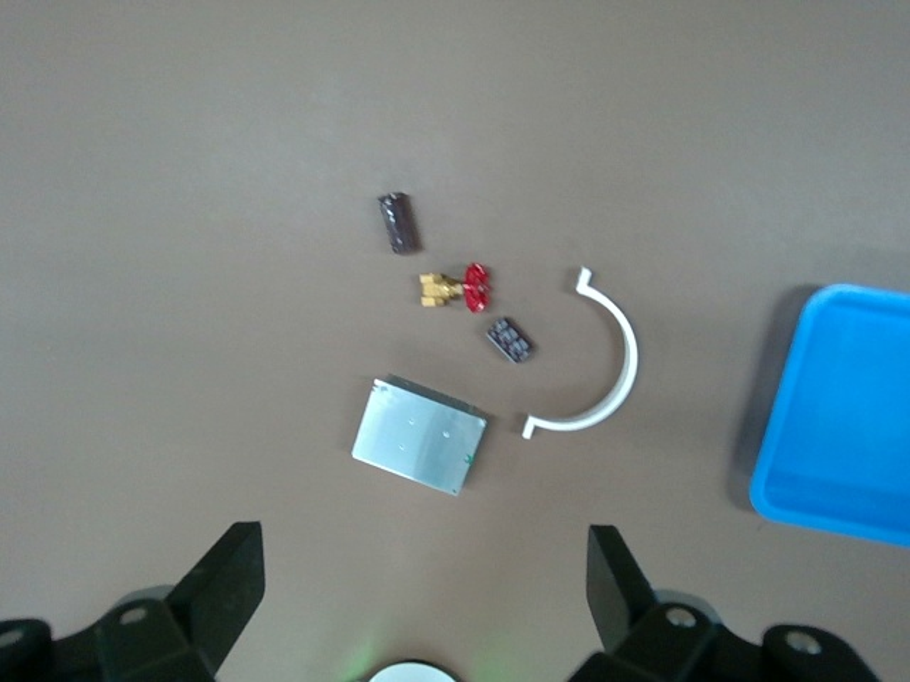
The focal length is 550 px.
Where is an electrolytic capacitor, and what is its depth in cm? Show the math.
Pixel: (400, 222)
Edges: (392, 194), (408, 253)
Size in pixels = sqrt((408 - 392)**2 + (253 - 194)**2) = 61 px
Real size ~ 6.4 cm
Distance from the camera = focal length * real size / size in pixels = 550 * 6.4 / 61 = 57.7 cm
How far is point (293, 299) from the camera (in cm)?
63.8
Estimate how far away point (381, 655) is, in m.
0.721
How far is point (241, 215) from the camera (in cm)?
62.5
